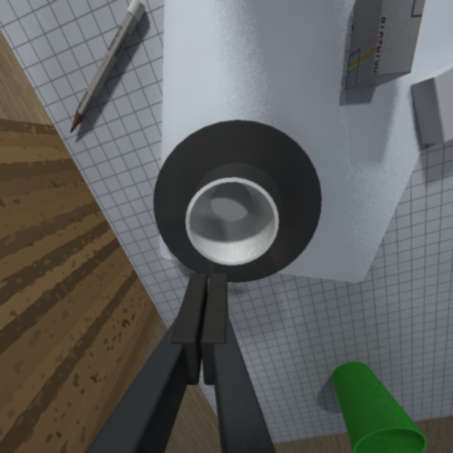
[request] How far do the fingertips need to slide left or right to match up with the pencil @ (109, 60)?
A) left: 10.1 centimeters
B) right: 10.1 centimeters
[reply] A
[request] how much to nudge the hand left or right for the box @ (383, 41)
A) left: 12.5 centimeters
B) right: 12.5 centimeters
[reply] B
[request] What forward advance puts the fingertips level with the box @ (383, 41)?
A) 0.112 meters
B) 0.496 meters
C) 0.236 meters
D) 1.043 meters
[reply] A
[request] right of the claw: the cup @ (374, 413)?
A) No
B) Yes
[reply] B
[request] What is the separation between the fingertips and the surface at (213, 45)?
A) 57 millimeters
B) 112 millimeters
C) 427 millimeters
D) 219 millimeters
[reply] D
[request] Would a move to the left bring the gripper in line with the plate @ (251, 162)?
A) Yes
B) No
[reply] B
